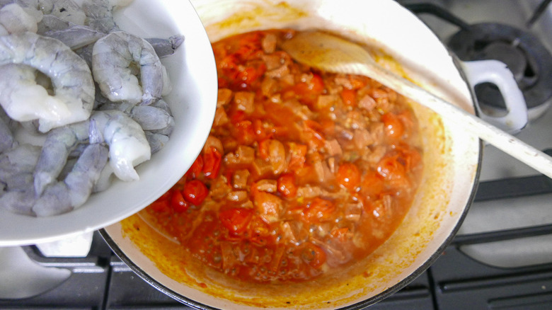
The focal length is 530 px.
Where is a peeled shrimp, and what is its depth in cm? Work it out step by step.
Pixel: (95, 131)
Edge pixels: (38, 160), (144, 134)
Size in the image = √((144 - 38)² + (160 - 134)²) = 109 px
True size ≈ 5.9 cm
Depth = focal length × true size / size in the image = 530 × 5.9 / 109 = 28.7 cm
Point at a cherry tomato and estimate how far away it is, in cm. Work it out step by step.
Pixel: (236, 219)
Edge pixels: (220, 221), (252, 216)
Size in the image = √((252 - 220)² + (221 - 216)²) = 32 px
True size ≈ 2.4 cm
Depth = focal length × true size / size in the image = 530 × 2.4 / 32 = 39.8 cm
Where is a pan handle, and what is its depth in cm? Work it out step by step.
Pixel: (505, 90)
Edge pixels: (476, 60), (521, 129)
Size in the image = √((521 - 476)² + (129 - 60)²) = 82 px
True size ≈ 6.2 cm
Depth = focal length × true size / size in the image = 530 × 6.2 / 82 = 40.1 cm
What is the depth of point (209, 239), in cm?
40.0
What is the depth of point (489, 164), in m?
0.452
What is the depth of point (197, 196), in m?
0.401
